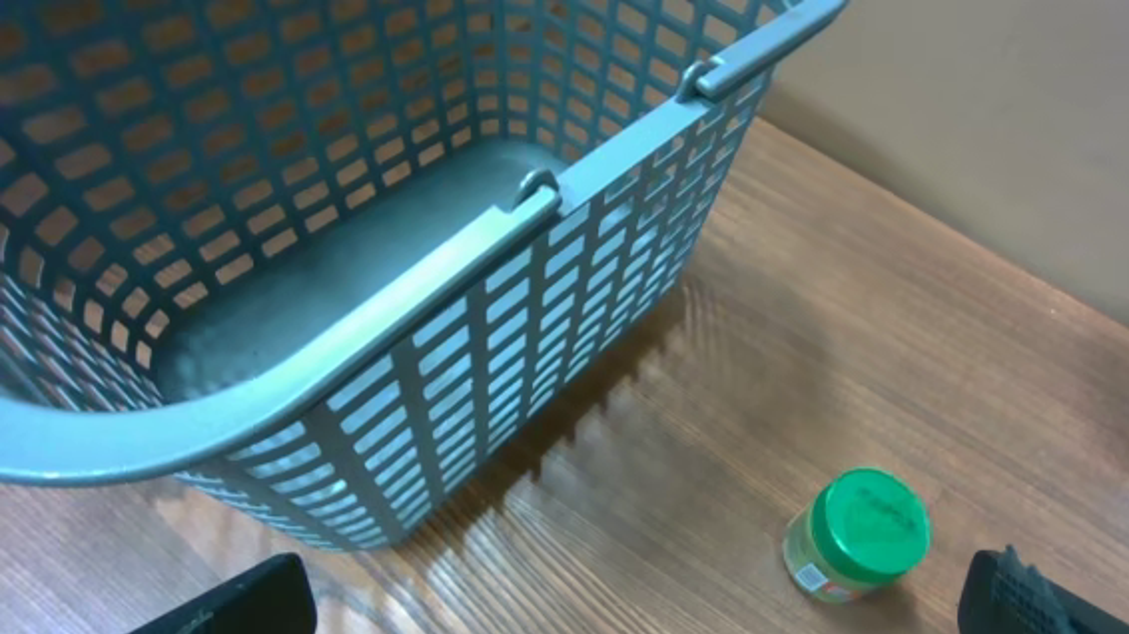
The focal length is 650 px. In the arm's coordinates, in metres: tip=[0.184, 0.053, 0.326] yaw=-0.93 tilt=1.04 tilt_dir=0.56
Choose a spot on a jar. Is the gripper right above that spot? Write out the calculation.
Jar: pixel (858, 537)
Going straight down, the gripper lands: below the image
Gap right in the image ≈ 0.167 m
Gap up in the image ≈ 0.098 m
Image right, in the arm's axes = (cos(yaw), sin(yaw)) = (cos(-0.93), sin(-0.93)) = (0.598, -0.802)
Image up, in the arm's axes = (-sin(yaw), cos(yaw)) = (0.802, 0.598)
Move = gap right · image right + gap up · image up = 0.167 · (0.598, -0.802) + 0.098 · (0.802, 0.598) = (0.178, -0.075) m
Target = tip + move = (0.184, 0.053) + (0.178, -0.075) = (0.362, -0.022) m
Length of the move = √(0.178² + (-0.075)²) = 0.193 m
Lined up (within 0.02 m)? 0.193 ≥ 0.02, so no
